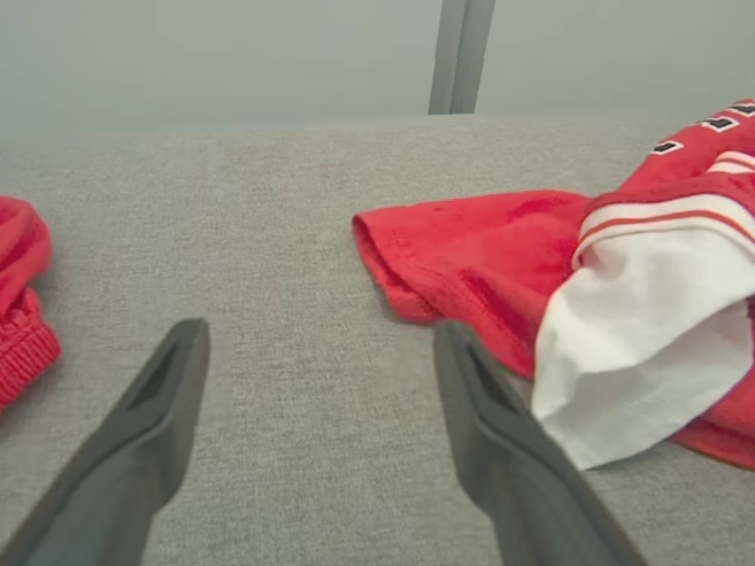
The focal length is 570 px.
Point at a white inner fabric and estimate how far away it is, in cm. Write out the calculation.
Pixel: (644, 343)
Edge pixels: (576, 269), (711, 404)
Size in the image = sqrt((711 - 576)^2 + (404 - 269)^2) = 191 px
Actual size ≈ 6.4 cm
Distance = focal length * actual size / size in the image = 570 * 6.4 / 191 = 19.1 cm
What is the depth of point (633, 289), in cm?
19.0
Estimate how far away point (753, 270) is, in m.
0.179
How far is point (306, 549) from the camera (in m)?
0.174
